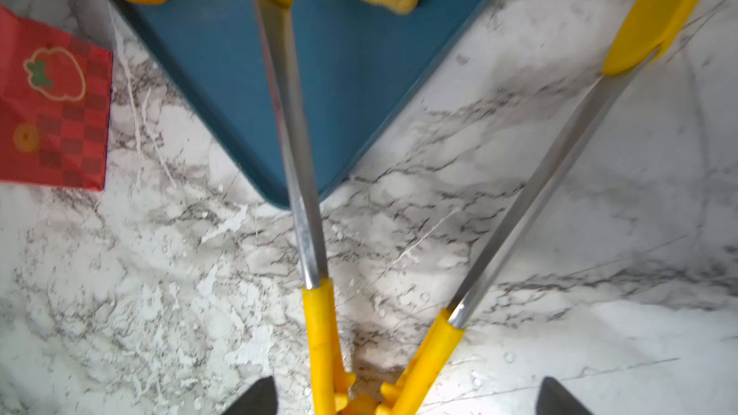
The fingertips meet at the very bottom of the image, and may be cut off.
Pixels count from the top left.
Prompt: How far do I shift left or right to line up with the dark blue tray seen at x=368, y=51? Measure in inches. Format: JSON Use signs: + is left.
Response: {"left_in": 1.0}

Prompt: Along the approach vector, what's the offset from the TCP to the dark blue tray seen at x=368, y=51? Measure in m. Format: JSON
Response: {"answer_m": 0.142}

